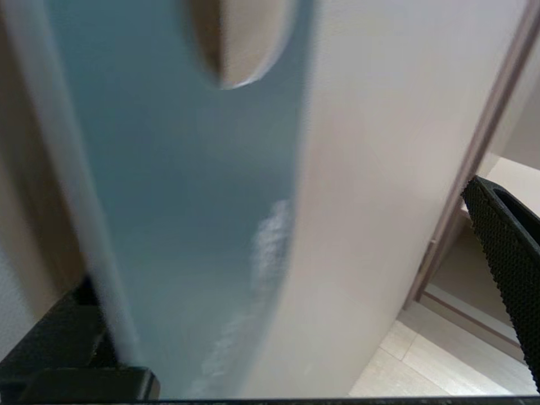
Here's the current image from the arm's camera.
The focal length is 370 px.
Now determine: pixel x=390, y=271 or pixel x=374, y=239, which is farther from the camera? Pixel x=390, y=271.
What is the depth value of pixel x=278, y=343? Around 39.3 centimetres.
Depth estimate for pixel x=375, y=112, please. Around 32.8 centimetres.
In the actual world, pixel x=390, y=271 is how far from pixel x=405, y=214? Around 16.2 centimetres.
Please tell me the depth of pixel x=455, y=335 as seen from the camera. Around 103.9 centimetres.
